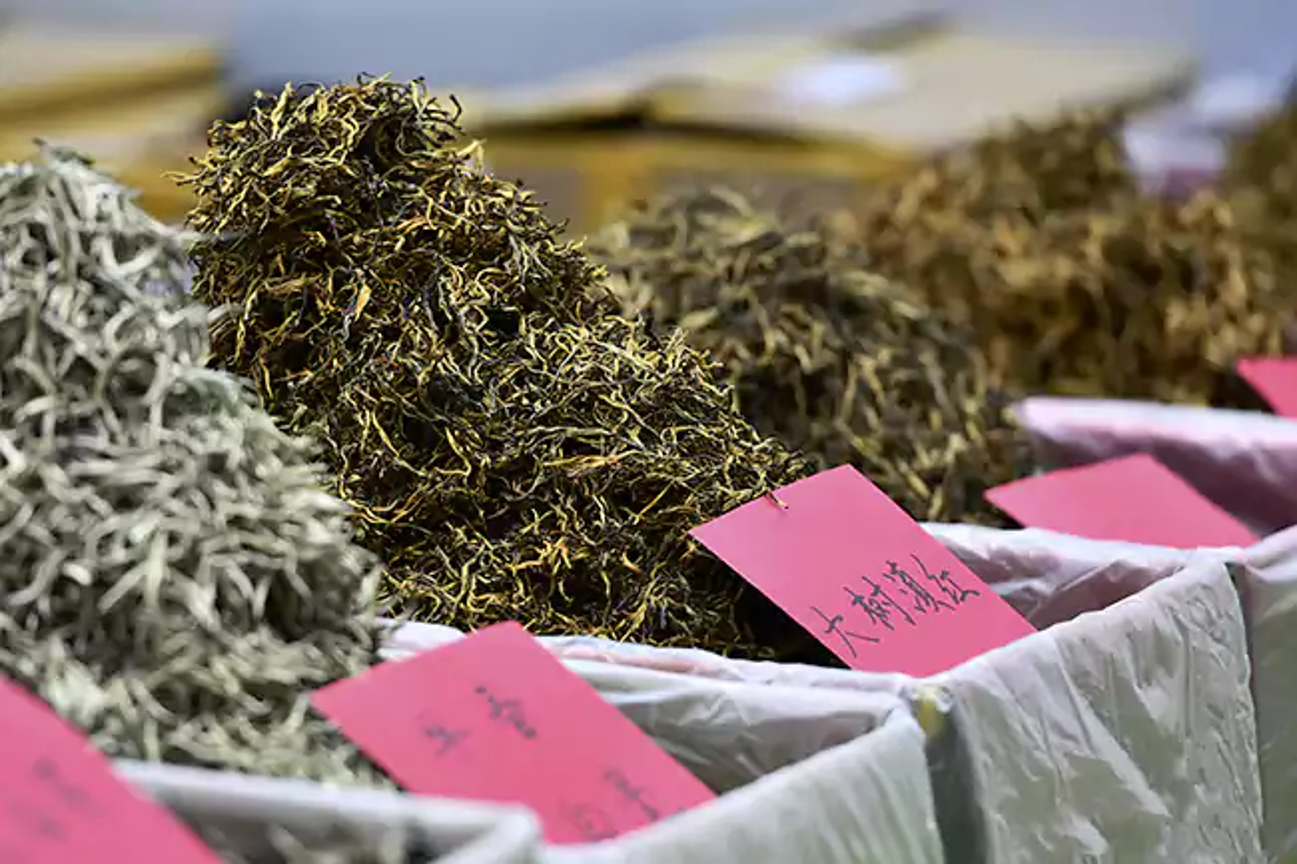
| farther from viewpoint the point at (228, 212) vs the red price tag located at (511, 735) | the point at (228, 212) |
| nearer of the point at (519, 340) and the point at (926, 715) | the point at (926, 715) |
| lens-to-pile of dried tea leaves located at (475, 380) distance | 1.22 m |
